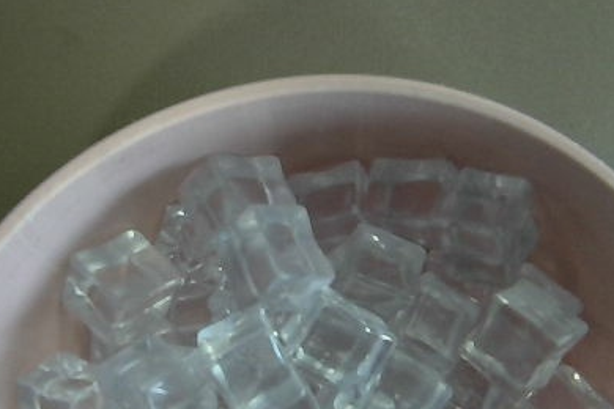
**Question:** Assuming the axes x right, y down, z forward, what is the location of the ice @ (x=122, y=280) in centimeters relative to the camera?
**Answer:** -4.9, 1.4, 20.5

